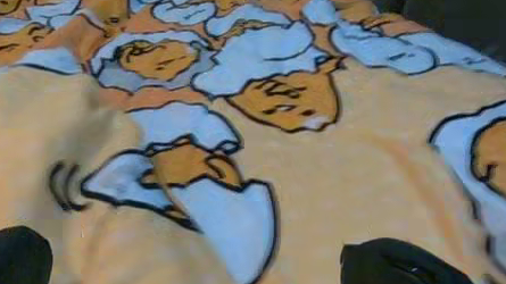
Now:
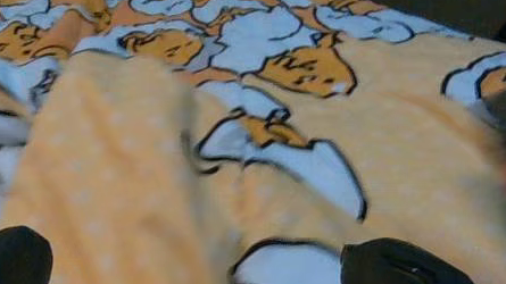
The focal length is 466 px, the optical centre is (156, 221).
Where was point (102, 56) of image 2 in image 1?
[38, 72]
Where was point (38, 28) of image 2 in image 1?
[51, 31]
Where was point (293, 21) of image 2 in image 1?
[305, 39]
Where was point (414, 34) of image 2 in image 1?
[436, 65]
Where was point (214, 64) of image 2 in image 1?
[194, 82]
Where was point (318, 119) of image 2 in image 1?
[269, 157]
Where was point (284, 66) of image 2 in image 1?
[265, 91]
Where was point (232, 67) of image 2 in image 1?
[208, 88]
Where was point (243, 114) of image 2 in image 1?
[188, 142]
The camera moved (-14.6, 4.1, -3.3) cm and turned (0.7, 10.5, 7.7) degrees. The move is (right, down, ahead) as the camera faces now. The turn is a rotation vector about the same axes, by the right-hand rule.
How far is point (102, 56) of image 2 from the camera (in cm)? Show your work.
Same point in image 1: (38, 72)
Lens distortion: small
Corrected for the turn = (38, 72) rotated by (-0.7, -10.5, -7.7) degrees = (-78, 92)
Disparity in x = -78 - 102 = -180 px
Pixels from centre = -78 - 156 = -234 px
Depth = (focal length * move right - pixels from centre * move ahead) / disparity = (466 * (-14.6) - (-234) * (-3.3)) / (-180) = (-6803.6 - 772.2) / (-180) = -7575.8 / (-180) = 42.1 cm
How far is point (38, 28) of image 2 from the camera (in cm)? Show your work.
Same point in image 1: (51, 31)
Lens distortion: small
Corrected for the turn = (51, 31) rotated by (-0.7, -10.5, -7.7) degrees = (-69, 48)
Disparity in x = -69 - 38 = -107 px
Pixels from centre = -69 - 156 = -225 px
Depth = (focal length * move right - pixels from centre * move ahead) / disparity = (466 * (-14.6) - (-225) * (-3.3)) / (-107) = (-6803.6 - 742.5) / (-107) = -7546.1 / (-107) = 70.5 cm
